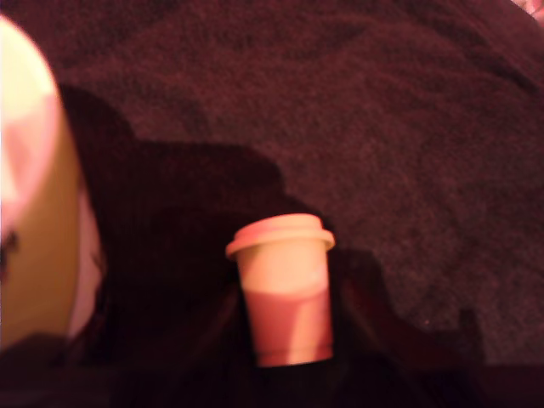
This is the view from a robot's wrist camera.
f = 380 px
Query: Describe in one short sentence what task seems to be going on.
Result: The gripper seems to be about to pick up a small cup-shaped object with a rimmed top.
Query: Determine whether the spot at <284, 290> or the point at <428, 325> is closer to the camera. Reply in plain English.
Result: Checking the spot at <284, 290> against the point at <428, 325>, the one with less depth is the spot at <284, 290>.
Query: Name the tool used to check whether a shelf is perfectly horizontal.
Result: A spirit level
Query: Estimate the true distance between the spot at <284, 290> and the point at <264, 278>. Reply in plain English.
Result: The real-world distance between the spot at <284, 290> and the point at <264, 278> is approximately 0.007 metres.
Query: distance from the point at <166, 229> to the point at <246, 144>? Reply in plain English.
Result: The straight-line distance between the point at <166, 229> and the point at <246, 144> is 0.052 metres.
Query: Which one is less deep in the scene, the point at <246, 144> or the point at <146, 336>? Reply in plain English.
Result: Out of the point at <246, 144> and the point at <146, 336>, closest to the camera is the point at <146, 336>.
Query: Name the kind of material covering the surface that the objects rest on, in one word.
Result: Fabric
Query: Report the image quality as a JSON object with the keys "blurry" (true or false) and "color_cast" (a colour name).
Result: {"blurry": true, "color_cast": "red"}
